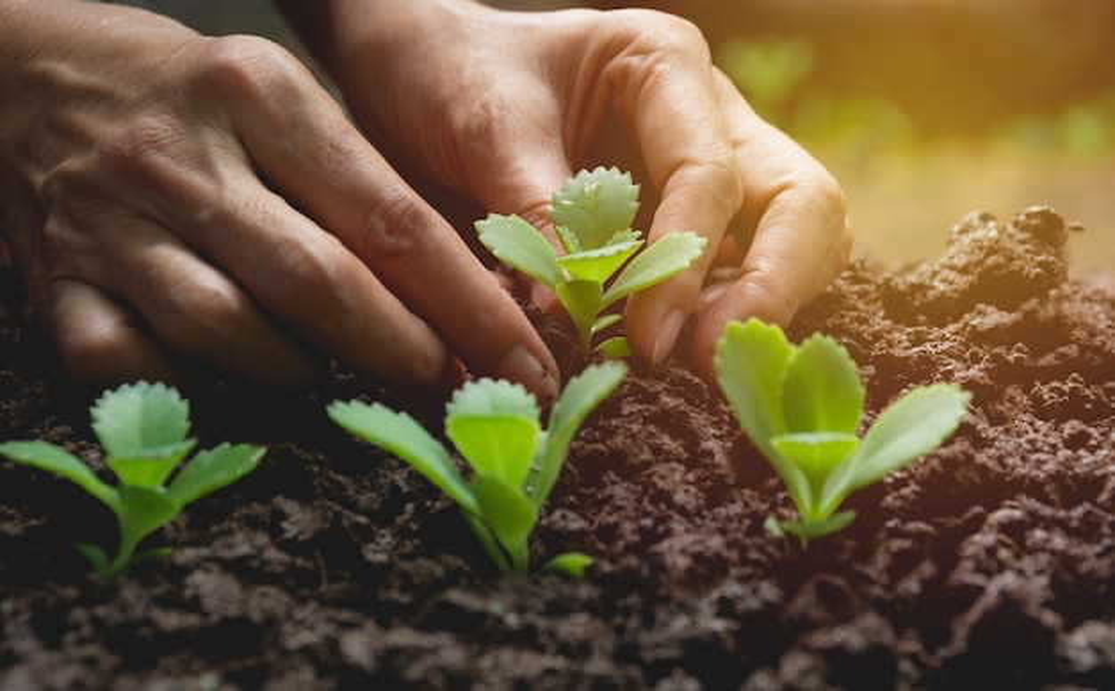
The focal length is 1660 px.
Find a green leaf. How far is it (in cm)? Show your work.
Position in the image: (405, 446)
Edge pixels: (333, 401), (478, 506)
Size in the image = √((478 − 333)² + (506 − 401)²) = 179 px
Actual size ≈ 3.7 cm
Depth = focal length × actual size / size in the image = 1660 × 3.7 / 179 = 34.3 cm
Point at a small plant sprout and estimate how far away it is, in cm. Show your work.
Position in the image: (492, 455)
Edge pixels: (328, 412), (563, 462)
Size in the image = √((563 − 328)² + (462 − 412)²) = 240 px
Actual size ≈ 5.1 cm
Depth = focal length × actual size / size in the image = 1660 × 5.1 / 240 = 35.3 cm
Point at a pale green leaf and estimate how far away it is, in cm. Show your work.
Position in the image: (902, 437)
Edge pixels: (825, 497), (962, 389)
Size in the image = √((962 − 825)² + (497 − 389)²) = 174 px
Actual size ≈ 3.7 cm
Depth = focal length × actual size / size in the image = 1660 × 3.7 / 174 = 35.3 cm
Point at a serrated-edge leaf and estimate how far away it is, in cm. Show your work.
Position in the image: (759, 392)
Edge pixels: (738, 321), (800, 508)
Size in the image = √((800 − 738)² + (508 − 321)²) = 197 px
Actual size ≈ 4.3 cm
Depth = focal length × actual size / size in the image = 1660 × 4.3 / 197 = 36.2 cm
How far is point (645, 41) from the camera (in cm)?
54.3
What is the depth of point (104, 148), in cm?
45.4
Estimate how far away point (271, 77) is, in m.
0.446
